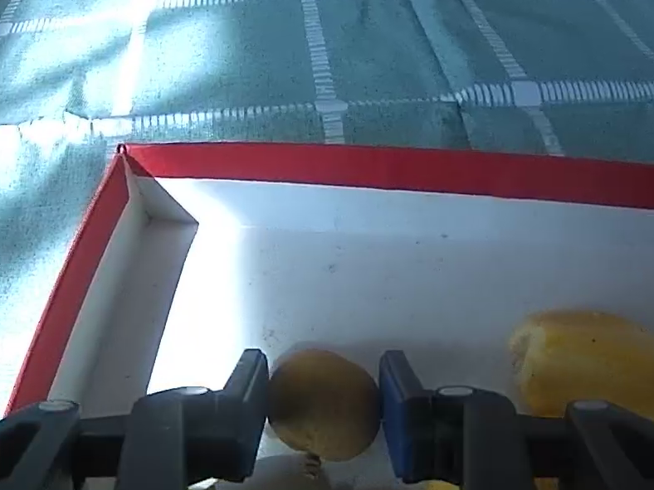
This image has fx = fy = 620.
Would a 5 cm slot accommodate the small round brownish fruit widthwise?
Yep.
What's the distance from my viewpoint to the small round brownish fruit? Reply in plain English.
Roughly 13.9 cm from the viewpoint.
